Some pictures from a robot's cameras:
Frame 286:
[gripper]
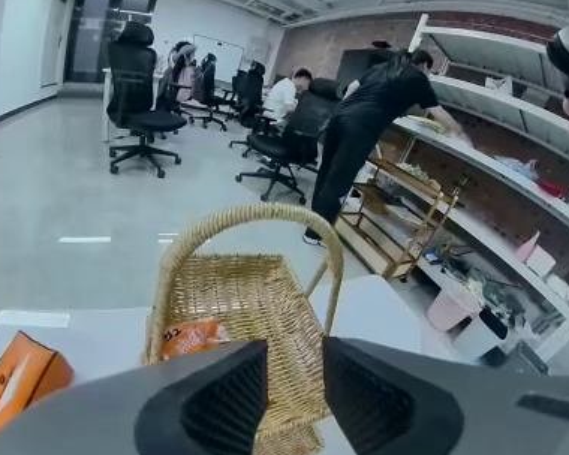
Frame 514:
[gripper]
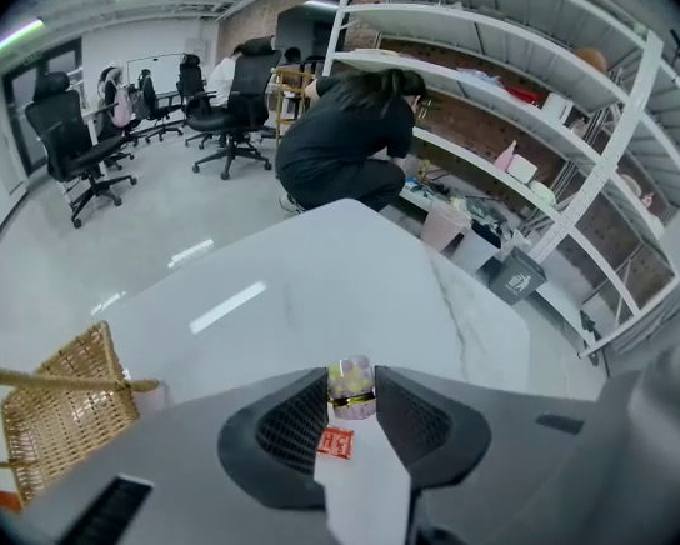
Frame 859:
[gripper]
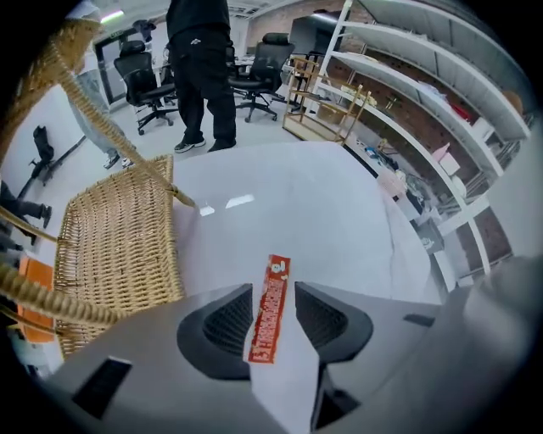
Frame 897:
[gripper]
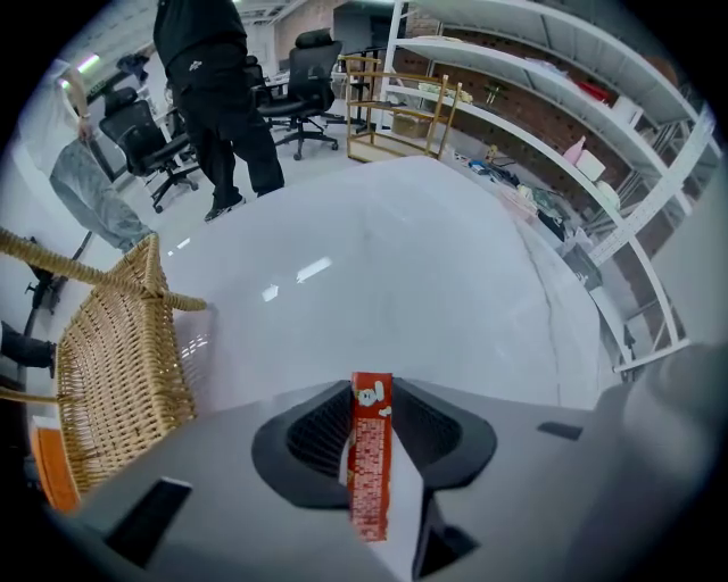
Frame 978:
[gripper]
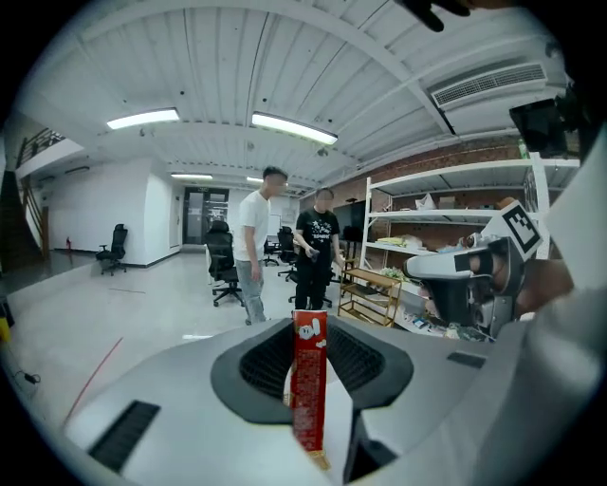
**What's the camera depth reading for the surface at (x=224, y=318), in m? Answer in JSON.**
{"result_m": 1.47}

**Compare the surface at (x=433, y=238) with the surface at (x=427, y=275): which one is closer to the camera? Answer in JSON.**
{"result": "surface at (x=427, y=275)"}

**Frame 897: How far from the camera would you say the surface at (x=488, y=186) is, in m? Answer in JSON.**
{"result_m": 0.93}

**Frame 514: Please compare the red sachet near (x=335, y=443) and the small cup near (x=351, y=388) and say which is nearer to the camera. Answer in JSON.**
{"result": "small cup"}

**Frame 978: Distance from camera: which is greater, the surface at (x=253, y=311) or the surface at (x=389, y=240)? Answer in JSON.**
{"result": "surface at (x=389, y=240)"}

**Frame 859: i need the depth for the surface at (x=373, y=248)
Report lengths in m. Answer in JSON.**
{"result_m": 0.20}

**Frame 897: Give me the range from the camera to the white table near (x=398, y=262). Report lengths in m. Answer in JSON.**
{"result_m": 0.16}

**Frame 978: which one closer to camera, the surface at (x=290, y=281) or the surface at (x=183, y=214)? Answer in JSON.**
{"result": "surface at (x=290, y=281)"}

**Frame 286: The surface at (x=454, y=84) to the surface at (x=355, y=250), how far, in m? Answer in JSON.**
{"result_m": 1.42}

